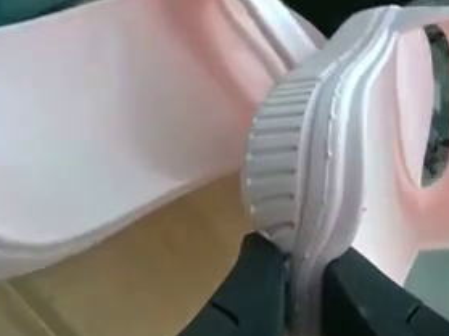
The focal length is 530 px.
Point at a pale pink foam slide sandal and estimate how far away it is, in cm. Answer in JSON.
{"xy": [55, 121], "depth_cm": 16.7}
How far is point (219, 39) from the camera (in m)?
0.241
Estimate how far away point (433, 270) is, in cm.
251.2
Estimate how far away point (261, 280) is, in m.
0.083
